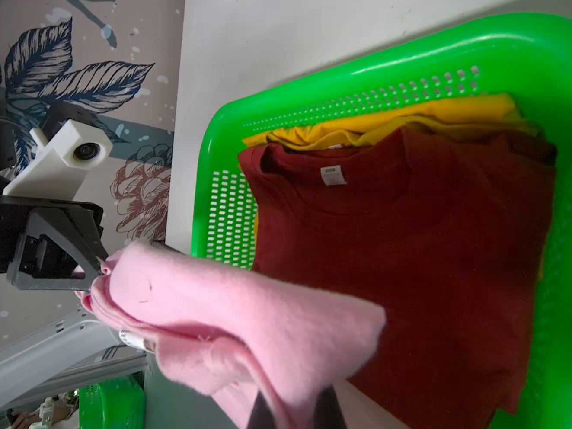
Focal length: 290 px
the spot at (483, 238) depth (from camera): 18.0 cm
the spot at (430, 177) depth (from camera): 19.6 cm
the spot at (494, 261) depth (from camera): 17.6 cm
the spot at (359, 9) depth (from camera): 32.4 cm
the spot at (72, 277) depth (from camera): 23.4 cm
